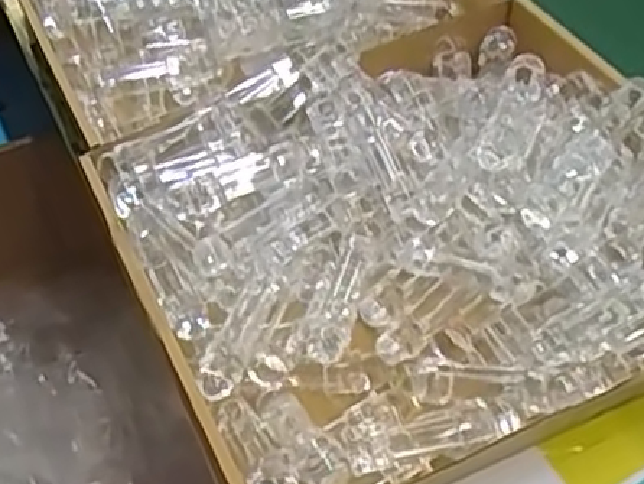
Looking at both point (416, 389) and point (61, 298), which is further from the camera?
point (61, 298)

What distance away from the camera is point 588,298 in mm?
457

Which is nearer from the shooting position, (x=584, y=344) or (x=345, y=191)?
(x=584, y=344)

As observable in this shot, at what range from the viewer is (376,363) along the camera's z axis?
0.48m

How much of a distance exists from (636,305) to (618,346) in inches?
0.83

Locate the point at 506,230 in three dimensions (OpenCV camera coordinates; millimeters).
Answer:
(100, -6, 508)

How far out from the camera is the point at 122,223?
1.674ft

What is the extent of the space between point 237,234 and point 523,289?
155 millimetres

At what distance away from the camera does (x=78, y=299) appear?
3.311 ft

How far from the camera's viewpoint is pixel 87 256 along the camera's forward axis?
97.2 centimetres

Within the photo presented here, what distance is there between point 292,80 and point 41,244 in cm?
47.5

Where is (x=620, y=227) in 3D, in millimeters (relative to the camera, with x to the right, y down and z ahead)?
(154, -7, 491)

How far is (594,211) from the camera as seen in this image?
19.38 inches

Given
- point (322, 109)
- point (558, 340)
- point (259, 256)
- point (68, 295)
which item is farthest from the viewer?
point (68, 295)

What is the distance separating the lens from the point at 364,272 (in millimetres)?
512

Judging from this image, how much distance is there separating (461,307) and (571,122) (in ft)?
0.40

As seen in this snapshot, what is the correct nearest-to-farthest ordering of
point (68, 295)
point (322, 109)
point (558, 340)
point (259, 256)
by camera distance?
point (558, 340) < point (259, 256) < point (322, 109) < point (68, 295)

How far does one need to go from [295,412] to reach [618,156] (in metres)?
0.22

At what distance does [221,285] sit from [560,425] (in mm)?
190

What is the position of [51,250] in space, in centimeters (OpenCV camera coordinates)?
(-29.3, 0.9, 94.7)

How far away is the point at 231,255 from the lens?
19.17 inches

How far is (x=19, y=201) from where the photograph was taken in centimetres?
87.2

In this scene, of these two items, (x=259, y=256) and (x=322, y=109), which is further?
(x=322, y=109)
